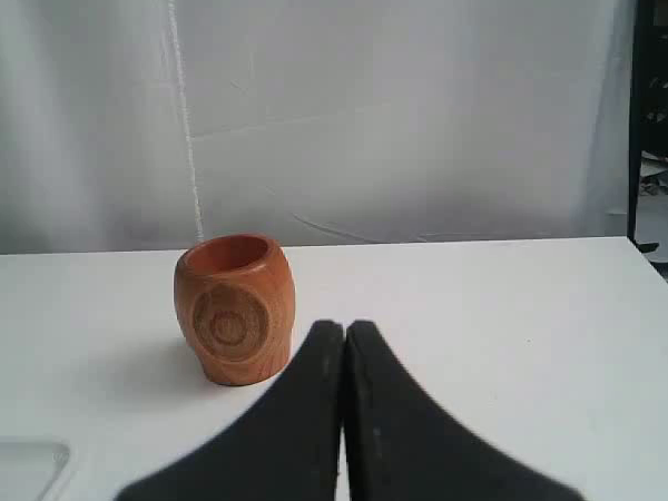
Along the viewing direction, how far away is the mortar near 234,308? Give it in centimeters. A rough figure will do. Leave out the unit.
45
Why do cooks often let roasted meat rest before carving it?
Resting helps the meat hold on to more of its juices when it's cut.
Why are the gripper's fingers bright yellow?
They aren't yellow; the gripper's fingers are black.
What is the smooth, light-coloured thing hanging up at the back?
A pale grey sheet or curtain.
I want to know how far the pale curtain near 404,114 is from the camera. Give it in centimeters. A rough figure will do. Leave out the unit.
77
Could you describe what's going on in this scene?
A rounded reddish-brown vessel stands on a plain white tabletop, with a pale grey sheet hanging behind it. The dark fingers of a gripper reach in from the bottom, and the edge of a pale item shows in the lower left corner. Most of the table is otherwise empty.
